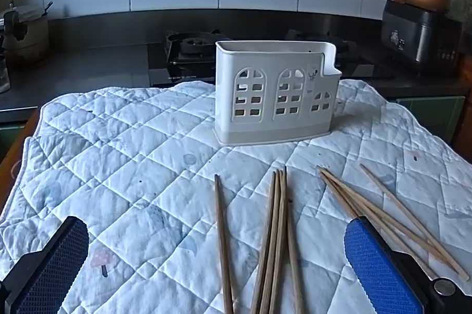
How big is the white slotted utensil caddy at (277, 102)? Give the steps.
Real span ~ 15.7 cm
Opposite edges: (277, 142), (278, 41)
Span in the image = sqrt((278 - 277)**2 + (142 - 41)**2) = 101 px
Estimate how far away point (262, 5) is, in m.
1.178
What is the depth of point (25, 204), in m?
0.337
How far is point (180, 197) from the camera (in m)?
0.369
